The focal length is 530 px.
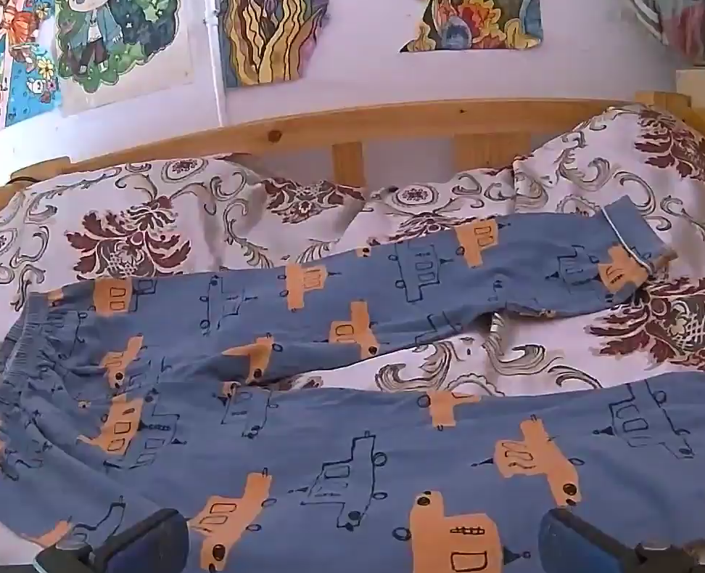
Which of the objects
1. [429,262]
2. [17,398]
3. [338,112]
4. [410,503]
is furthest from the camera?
[338,112]

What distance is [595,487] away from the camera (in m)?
0.25

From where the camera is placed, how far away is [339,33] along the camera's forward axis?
83.4 cm

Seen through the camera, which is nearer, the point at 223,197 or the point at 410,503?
the point at 410,503

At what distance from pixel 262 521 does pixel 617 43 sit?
91.9 cm

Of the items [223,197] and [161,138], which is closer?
[223,197]

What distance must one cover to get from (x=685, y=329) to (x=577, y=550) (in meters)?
0.37

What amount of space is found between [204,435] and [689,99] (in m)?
0.87

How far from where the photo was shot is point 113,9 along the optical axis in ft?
2.69

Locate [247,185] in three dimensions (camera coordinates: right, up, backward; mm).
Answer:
(-145, 144, -745)

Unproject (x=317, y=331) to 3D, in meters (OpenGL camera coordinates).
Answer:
(-0.032, -0.041, -0.502)

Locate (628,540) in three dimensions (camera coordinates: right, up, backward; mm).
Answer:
(130, -113, -209)

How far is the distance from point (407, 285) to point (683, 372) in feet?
0.94

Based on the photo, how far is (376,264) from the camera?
57.0 cm

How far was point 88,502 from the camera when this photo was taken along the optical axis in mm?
283

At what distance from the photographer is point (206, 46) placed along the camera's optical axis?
0.84 m

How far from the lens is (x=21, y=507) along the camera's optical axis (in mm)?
287

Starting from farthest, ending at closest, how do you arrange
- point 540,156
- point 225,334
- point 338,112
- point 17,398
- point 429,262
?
1. point 338,112
2. point 540,156
3. point 429,262
4. point 225,334
5. point 17,398

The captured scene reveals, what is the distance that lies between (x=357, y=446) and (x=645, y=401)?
19.5 centimetres

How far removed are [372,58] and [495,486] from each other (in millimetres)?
757

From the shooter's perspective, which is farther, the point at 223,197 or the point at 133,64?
the point at 133,64

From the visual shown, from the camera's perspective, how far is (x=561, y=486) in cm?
25.1

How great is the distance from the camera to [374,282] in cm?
54.9
